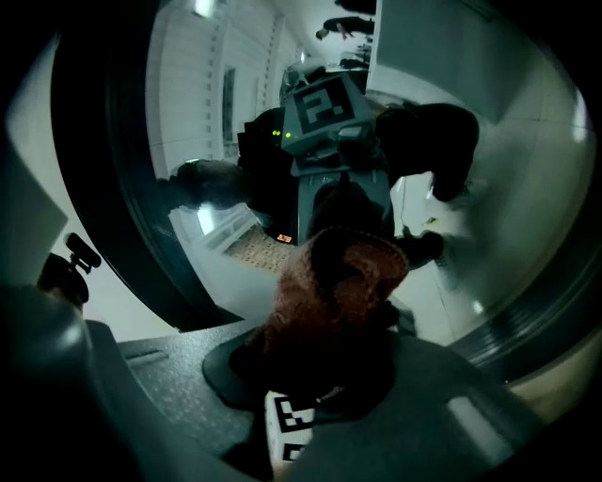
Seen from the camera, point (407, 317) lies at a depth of 24 in.
